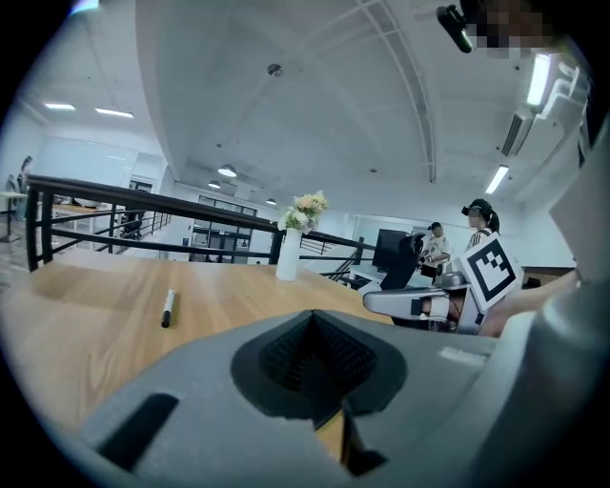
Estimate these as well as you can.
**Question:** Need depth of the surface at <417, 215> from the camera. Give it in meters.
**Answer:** Around 3.970 meters

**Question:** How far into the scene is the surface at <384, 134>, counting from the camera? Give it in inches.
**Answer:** Around 102.1 inches

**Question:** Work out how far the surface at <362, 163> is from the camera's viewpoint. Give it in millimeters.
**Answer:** Around 3885 millimeters

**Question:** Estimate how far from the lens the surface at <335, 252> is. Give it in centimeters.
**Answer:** Around 397.7 centimeters

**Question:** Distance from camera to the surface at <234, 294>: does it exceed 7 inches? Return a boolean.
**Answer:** True

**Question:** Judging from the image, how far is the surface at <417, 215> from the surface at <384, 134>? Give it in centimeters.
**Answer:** Around 275.7 centimeters

